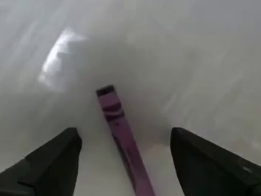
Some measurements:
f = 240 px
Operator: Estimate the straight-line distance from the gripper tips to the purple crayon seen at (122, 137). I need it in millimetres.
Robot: 9 millimeters.
